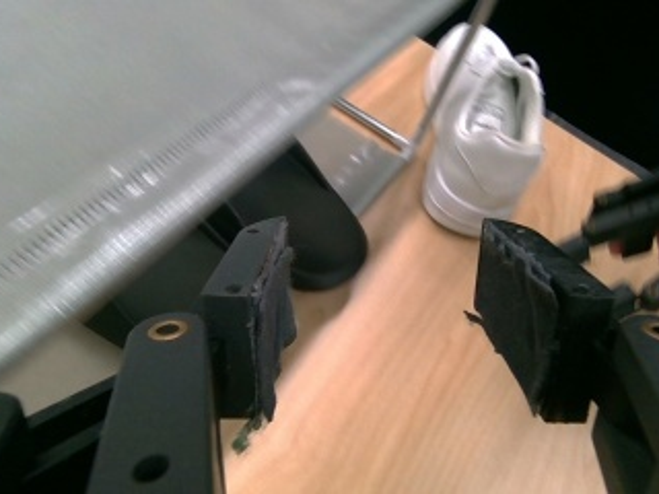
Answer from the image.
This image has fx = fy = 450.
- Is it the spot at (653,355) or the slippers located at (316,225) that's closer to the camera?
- I'd say the spot at (653,355).
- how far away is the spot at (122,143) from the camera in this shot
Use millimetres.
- It's roughly 151 millimetres from the lens.
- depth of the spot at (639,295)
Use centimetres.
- The depth is 23.5 centimetres.
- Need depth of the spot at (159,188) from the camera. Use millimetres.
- Approximately 140 millimetres.
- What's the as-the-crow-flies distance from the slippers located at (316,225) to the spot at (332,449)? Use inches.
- About 6.1 inches, straight-line.
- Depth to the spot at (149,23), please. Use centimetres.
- I'd say 18.5 centimetres.
